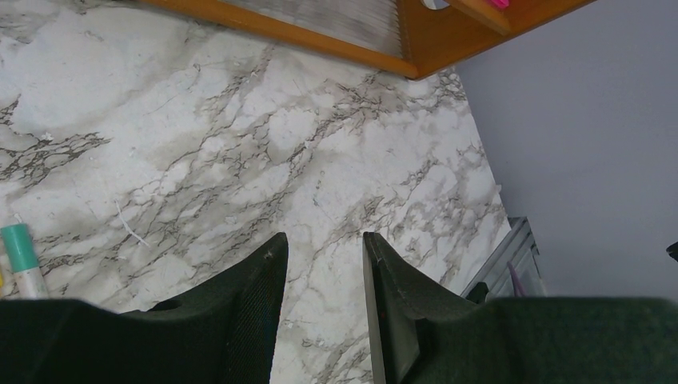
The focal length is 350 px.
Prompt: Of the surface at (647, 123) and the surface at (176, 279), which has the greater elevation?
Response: the surface at (647, 123)

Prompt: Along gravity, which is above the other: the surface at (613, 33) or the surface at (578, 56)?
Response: the surface at (613, 33)

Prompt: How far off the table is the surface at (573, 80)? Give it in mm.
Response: 151 millimeters

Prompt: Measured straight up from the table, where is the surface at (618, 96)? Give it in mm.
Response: 201 millimeters

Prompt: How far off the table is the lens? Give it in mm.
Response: 317 millimeters

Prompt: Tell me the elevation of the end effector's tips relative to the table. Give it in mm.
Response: 196 millimeters

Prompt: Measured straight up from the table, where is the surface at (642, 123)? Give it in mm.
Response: 221 millimeters

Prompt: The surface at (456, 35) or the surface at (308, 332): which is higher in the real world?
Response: the surface at (456, 35)

